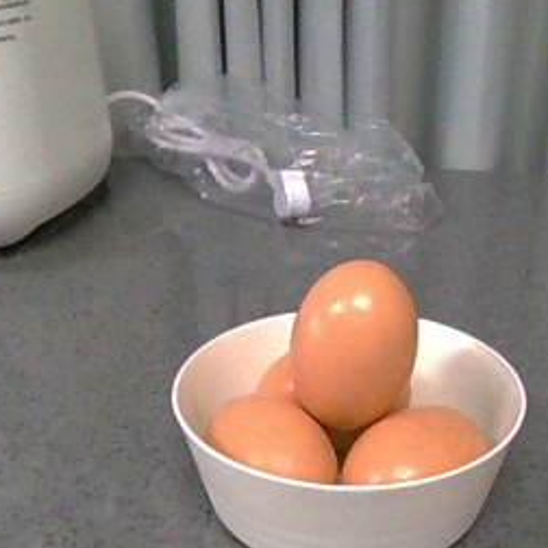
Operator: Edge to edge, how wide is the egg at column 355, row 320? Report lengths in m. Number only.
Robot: 0.041
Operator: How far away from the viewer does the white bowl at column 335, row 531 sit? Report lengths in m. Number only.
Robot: 0.257
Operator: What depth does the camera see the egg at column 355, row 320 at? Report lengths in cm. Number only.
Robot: 27.3
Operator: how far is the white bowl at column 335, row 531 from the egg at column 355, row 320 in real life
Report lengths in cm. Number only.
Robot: 6.6
